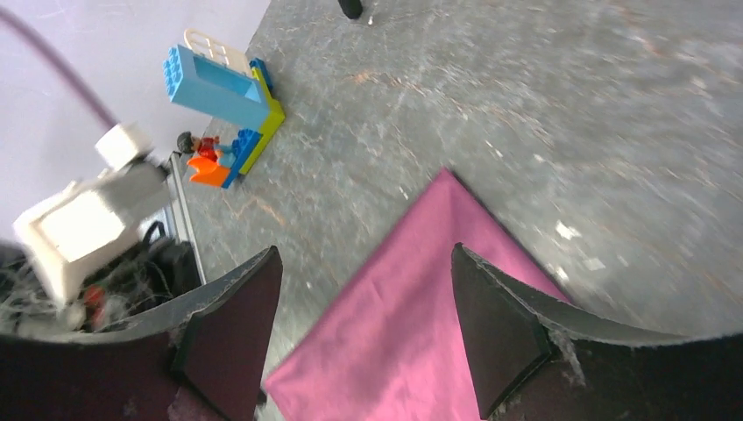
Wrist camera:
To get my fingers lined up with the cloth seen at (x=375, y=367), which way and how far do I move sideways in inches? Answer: Right by 0.2in.
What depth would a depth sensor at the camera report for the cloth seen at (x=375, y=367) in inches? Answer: 10.9in.
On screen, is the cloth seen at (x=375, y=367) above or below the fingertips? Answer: Below.
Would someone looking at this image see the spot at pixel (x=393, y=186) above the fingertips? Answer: Yes.
